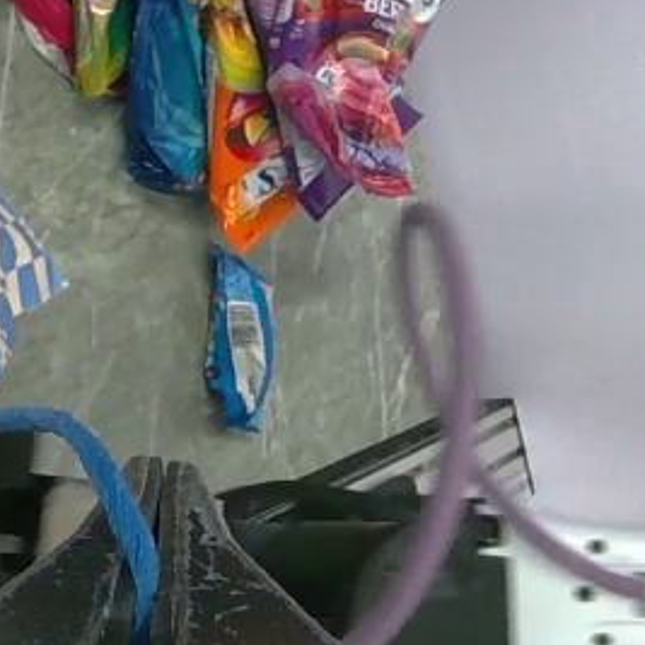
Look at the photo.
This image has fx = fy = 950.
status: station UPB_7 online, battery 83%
### Across, is the small blue packet at pixel column 240, row 336 bigger than 10 cm?
No

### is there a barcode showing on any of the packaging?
Yes, there's a barcode label on a blue packet.

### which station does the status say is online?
The station online is UPB_7.

### How long is the small blue packet at pixel column 240, row 336 physically, in centimetres? Just the number.
10.8

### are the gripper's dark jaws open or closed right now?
They look closed, with the tips together.

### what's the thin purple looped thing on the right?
a purple cord or tube

